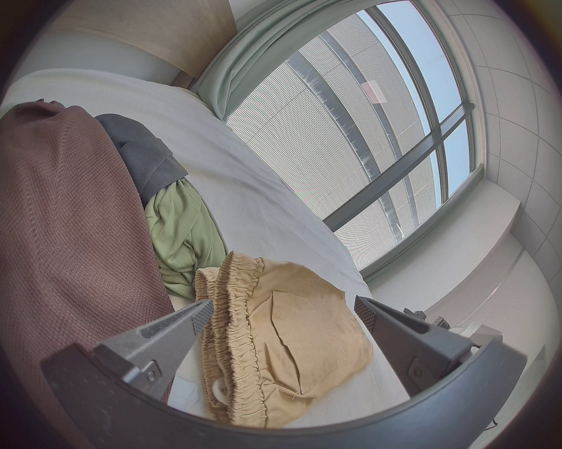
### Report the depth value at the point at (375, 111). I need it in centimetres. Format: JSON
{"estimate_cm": 94.9}

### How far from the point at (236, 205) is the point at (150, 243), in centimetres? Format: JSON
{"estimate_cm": 21.8}

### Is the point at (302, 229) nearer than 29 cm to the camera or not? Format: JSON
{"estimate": false}

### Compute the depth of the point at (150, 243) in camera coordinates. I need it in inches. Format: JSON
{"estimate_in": 4.0}

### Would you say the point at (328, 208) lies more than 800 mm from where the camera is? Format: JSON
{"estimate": true}

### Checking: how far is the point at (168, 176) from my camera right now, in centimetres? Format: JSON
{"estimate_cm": 14.4}

